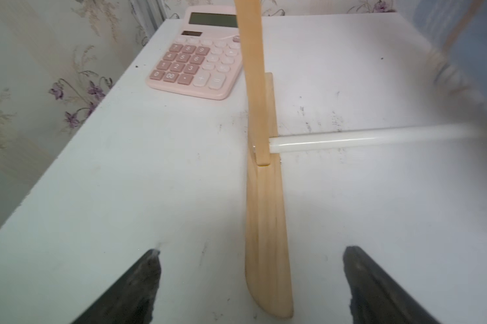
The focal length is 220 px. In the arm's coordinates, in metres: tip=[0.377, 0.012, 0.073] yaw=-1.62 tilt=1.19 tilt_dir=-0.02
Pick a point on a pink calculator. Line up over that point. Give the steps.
Pink calculator: at (198, 67)
Spot straight below the gripper: (261, 281)
Offset right in the image ≈ -0.076 m
Offset up in the image ≈ 0.217 m
Image right, in the arm's axes = (cos(yaw), sin(yaw)) = (cos(-1.62), sin(-1.62)) = (-0.049, -0.999)
Image up, in the arm's axes = (-sin(yaw), cos(yaw)) = (0.999, -0.049)
Move = offset right · image right + offset up · image up = -0.076 · (-0.049, -0.999) + 0.217 · (0.999, -0.049) = (0.221, 0.065) m
Goal = tip + move = (0.377, 0.012) + (0.221, 0.065) = (0.598, 0.077) m
Distance to move = √(0.221² + 0.065²) = 0.230 m
Lined up before the move (within 0.02 m)? 0.230 ≥ 0.02, so no
